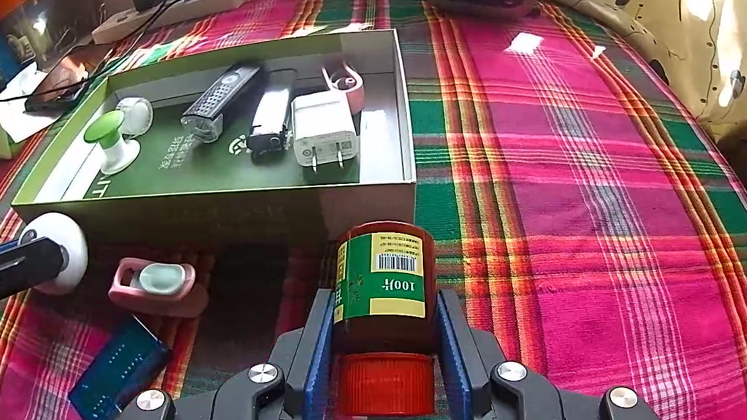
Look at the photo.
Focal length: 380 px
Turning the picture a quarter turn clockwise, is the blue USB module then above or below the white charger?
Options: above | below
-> above
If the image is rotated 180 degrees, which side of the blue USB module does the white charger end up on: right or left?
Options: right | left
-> left
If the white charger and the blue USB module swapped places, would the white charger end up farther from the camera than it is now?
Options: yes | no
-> no
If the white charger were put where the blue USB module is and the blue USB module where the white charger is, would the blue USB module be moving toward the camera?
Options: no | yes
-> no
